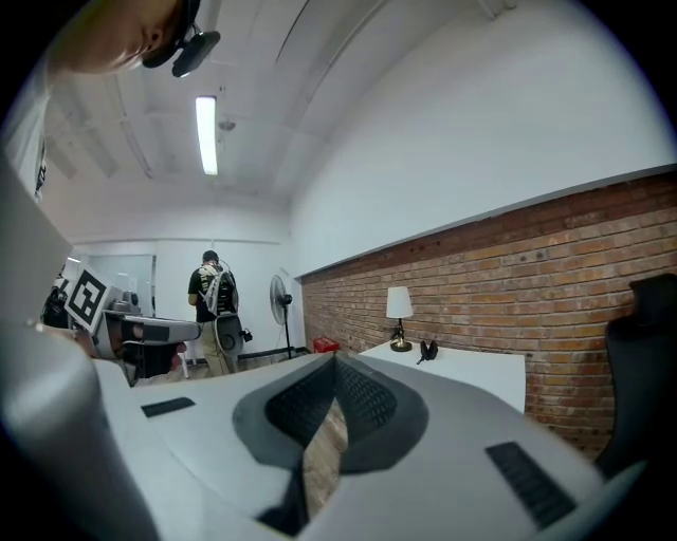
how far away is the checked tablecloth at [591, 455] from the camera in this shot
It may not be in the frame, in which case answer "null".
null
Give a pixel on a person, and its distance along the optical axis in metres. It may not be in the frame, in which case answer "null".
[211, 292], 1.36 metres
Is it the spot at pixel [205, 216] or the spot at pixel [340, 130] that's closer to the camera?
The spot at pixel [340, 130], by the look of it.
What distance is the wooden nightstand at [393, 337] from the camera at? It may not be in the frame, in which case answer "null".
null
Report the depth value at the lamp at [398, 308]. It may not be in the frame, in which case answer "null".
The lamp at [398, 308] sits about 0.84 metres away.
